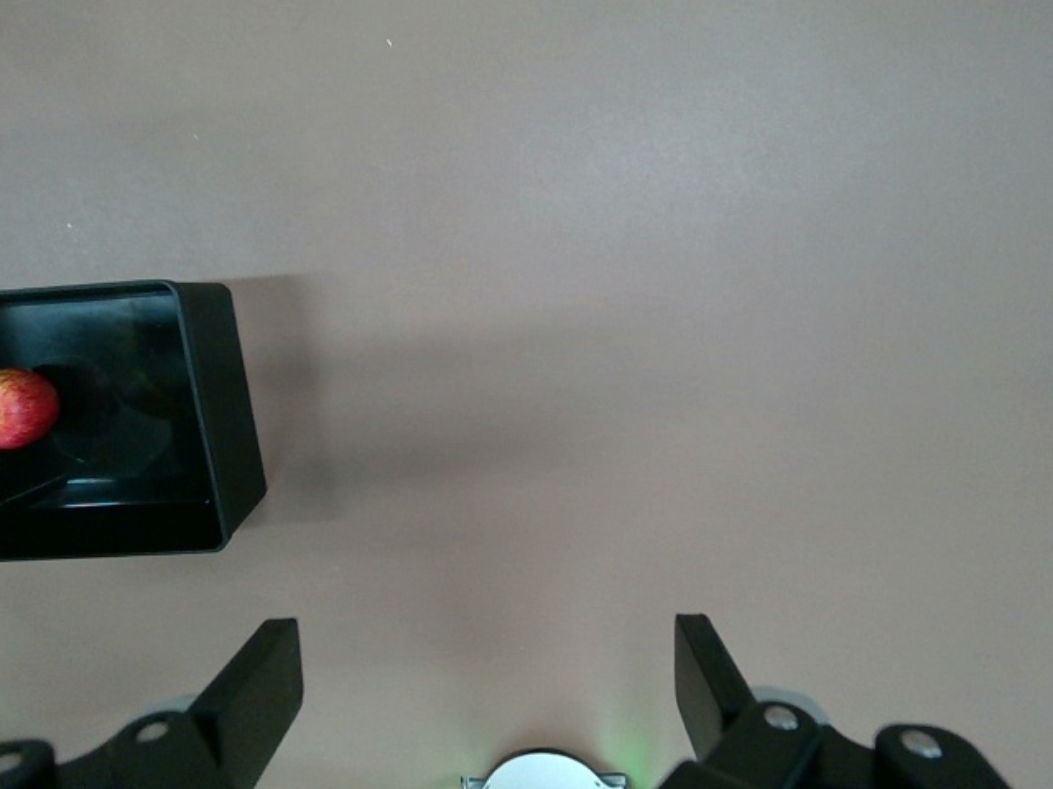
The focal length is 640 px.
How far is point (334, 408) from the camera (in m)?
0.634
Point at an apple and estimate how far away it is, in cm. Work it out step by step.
Pixel: (27, 393)
Edge pixels: (29, 370), (29, 442)
Size in pixels = 442 - 370 = 72 px
True size ~ 6.9 cm
Depth = focal length * true size / size in pixels = 640 * 6.9 / 72 = 61.3 cm
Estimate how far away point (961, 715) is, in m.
0.673
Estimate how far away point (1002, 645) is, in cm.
65.1
